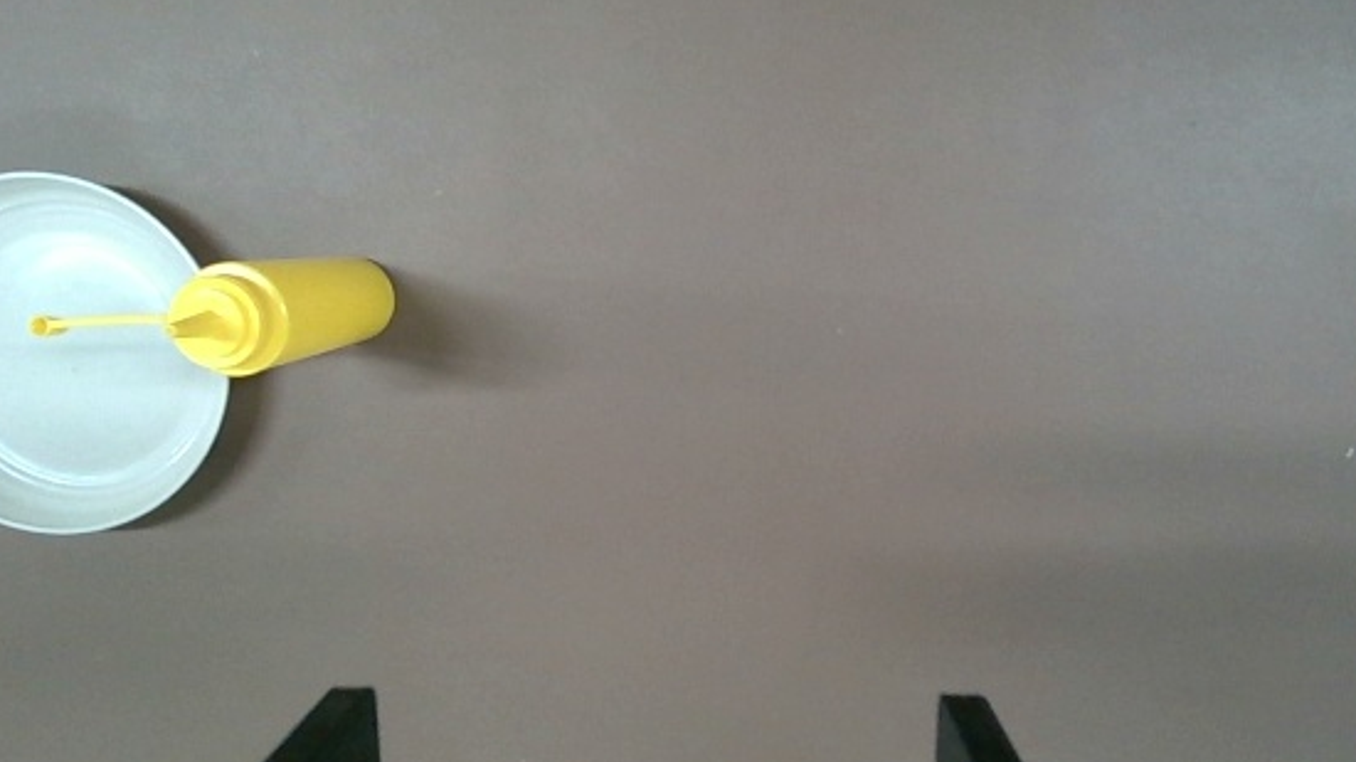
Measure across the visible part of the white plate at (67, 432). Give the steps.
Physical size ≈ 19.3 cm
Edge pixels: (80, 181), (80, 531)
Size in pixels = 531 - 181 = 350 px
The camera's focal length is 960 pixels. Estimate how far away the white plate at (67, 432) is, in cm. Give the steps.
Distance from the camera = focal length × physical size / size in pixels = 960 × 19.3 / 350 = 52.9 cm
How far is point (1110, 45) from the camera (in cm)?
51.4
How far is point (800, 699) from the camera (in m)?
0.559
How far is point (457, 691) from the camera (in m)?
0.562
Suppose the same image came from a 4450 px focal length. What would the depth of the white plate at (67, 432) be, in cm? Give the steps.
Distance from the camera = focal length × physical size / size in pixels = 4450 × 19.3 / 350 = 245.4 cm
